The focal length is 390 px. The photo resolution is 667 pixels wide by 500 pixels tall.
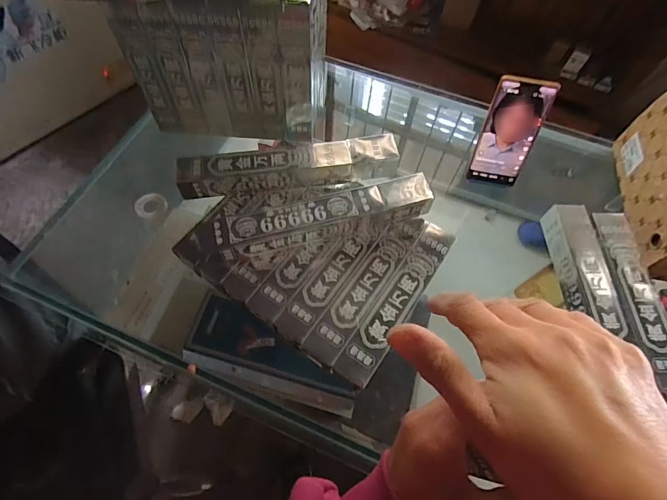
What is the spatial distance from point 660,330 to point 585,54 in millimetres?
1137

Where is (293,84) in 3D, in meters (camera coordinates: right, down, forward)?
(-0.055, -0.227, 0.531)

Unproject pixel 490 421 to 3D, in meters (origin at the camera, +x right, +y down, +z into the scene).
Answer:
(0.068, 0.074, 0.175)

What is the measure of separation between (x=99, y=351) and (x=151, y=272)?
16.8 cm

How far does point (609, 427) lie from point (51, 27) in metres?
1.798

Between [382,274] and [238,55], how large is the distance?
0.334 metres

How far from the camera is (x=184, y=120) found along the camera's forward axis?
0.603m

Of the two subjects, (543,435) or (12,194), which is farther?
(12,194)

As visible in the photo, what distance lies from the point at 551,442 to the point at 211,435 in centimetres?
116.3

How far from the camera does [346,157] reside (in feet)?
1.688

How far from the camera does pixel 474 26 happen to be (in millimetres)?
1371

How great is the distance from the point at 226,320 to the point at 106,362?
35.9cm

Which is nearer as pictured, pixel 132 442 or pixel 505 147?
pixel 505 147

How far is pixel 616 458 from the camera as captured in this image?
0.511 feet

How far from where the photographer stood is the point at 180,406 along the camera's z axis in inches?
45.87

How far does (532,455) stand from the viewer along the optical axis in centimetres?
16.4

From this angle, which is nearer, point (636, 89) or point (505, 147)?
point (505, 147)

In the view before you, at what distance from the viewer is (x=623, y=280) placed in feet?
1.585

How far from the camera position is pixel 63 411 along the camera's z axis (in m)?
0.703

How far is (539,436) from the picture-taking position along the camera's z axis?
0.541 ft

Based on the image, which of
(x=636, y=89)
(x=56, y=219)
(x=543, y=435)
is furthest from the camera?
(x=636, y=89)

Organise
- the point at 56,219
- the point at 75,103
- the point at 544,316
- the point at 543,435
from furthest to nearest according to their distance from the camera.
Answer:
the point at 75,103 → the point at 56,219 → the point at 544,316 → the point at 543,435

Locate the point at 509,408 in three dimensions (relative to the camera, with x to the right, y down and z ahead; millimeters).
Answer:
(76, 68, 174)
